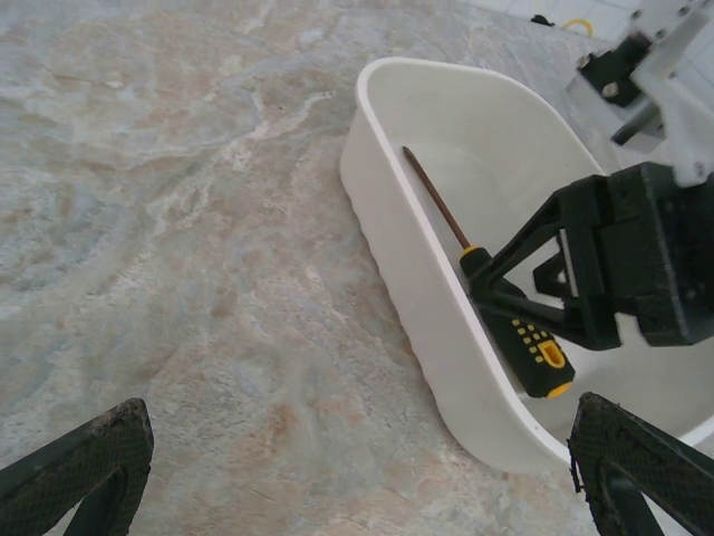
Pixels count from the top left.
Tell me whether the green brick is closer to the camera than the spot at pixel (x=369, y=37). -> Green brick not found.
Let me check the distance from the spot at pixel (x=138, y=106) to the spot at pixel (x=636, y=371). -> 33.7 cm.
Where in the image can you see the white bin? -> (x=413, y=257)
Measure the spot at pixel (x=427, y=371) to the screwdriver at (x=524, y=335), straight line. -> 5.9 cm.
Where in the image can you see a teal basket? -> Teal basket not visible.
